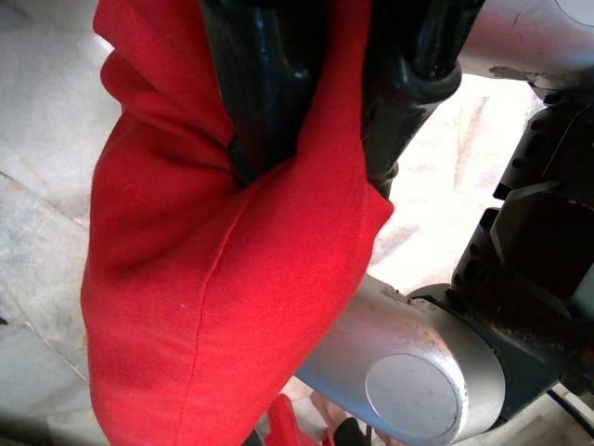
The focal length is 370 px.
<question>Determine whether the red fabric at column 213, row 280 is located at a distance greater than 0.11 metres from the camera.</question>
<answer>no</answer>
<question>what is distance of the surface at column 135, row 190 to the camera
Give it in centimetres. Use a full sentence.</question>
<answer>Along the camera's viewing axis, the surface at column 135, row 190 is 10.2 centimetres out.</answer>
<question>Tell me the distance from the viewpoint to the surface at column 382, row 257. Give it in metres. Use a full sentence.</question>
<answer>Along the camera's viewing axis, the surface at column 382, row 257 is 1.035 metres out.</answer>
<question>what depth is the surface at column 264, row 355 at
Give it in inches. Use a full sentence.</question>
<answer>In this image, the depth of the surface at column 264, row 355 is roughly 3.3 inches.</answer>
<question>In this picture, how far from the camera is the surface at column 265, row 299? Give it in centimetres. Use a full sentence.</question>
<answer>The depth of the surface at column 265, row 299 is 6.9 centimetres.</answer>
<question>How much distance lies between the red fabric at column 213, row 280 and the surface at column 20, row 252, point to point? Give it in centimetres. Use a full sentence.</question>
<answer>Taking depth into account, the red fabric at column 213, row 280 and the surface at column 20, row 252 are 86.9 centimetres apart.</answer>
